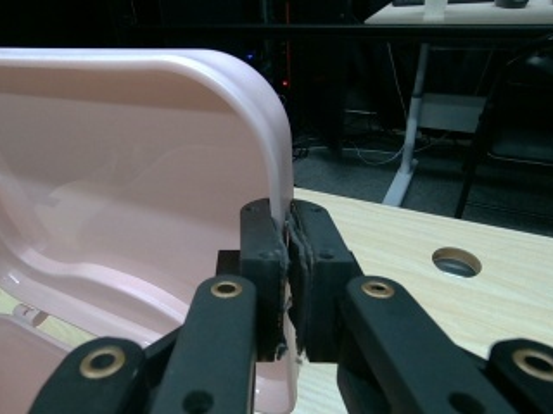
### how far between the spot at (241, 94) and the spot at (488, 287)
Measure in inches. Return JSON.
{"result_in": 15.9}

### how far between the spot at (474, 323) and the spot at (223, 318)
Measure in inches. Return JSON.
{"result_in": 14.7}

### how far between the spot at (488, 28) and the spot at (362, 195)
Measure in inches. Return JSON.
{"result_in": 33.9}

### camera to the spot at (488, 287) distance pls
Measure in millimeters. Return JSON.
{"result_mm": 403}

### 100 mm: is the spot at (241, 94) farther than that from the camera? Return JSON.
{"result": false}

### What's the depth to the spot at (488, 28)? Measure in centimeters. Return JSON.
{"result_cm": 89.2}

